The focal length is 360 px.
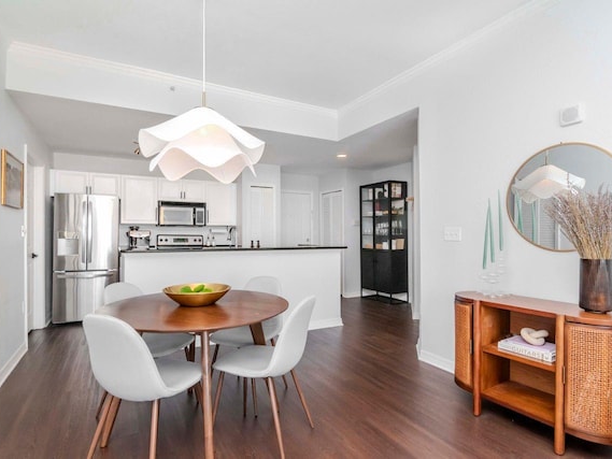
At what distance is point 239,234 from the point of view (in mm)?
6151

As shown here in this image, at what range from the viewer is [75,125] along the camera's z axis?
12.5 feet

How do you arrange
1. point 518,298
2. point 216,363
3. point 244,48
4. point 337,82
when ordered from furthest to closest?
point 337,82
point 244,48
point 518,298
point 216,363

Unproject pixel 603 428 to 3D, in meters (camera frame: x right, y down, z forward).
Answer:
(1.46, 0.98, 1.83)

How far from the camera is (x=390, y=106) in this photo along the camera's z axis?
368cm

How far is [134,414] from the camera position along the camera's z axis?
7.41 feet

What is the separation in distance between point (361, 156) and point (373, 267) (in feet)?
6.51

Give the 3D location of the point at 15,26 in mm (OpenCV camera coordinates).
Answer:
(-2143, -1499, 2586)

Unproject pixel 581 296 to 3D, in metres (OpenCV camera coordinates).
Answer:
(1.49, 0.36, 2.01)

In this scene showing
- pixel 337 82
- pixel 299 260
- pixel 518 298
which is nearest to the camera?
pixel 518 298

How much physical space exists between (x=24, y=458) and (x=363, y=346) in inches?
108

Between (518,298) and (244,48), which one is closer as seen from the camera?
(518,298)

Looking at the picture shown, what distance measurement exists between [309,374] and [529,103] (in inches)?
101

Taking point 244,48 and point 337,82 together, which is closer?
point 244,48

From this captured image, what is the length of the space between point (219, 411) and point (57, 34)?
9.91 ft

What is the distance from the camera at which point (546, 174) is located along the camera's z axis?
8.01 ft

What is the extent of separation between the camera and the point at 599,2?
2.19 m

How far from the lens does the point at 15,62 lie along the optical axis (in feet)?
9.40

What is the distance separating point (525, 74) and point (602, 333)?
1.75 meters

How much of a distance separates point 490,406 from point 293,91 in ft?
10.8

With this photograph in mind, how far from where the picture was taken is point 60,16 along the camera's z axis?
2477 mm

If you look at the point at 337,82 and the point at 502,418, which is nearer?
the point at 502,418

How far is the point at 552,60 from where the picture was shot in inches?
95.0
